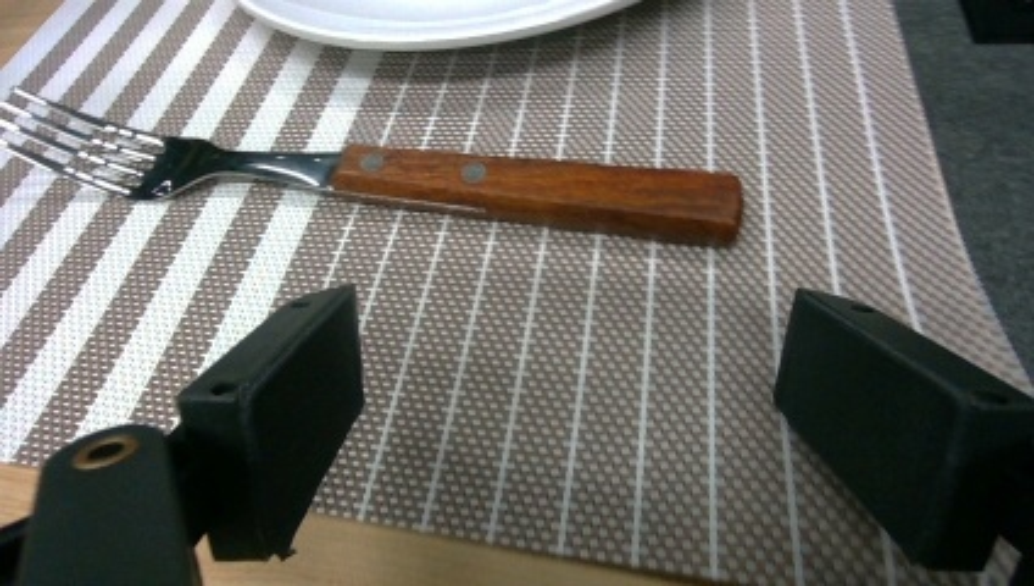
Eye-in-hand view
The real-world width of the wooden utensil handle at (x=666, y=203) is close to 0.016 metres.
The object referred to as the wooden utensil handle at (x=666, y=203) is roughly 0.100 metres long.
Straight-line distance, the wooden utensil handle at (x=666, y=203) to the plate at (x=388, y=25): 0.095 metres.
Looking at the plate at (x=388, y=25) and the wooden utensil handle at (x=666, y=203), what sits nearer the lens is the wooden utensil handle.
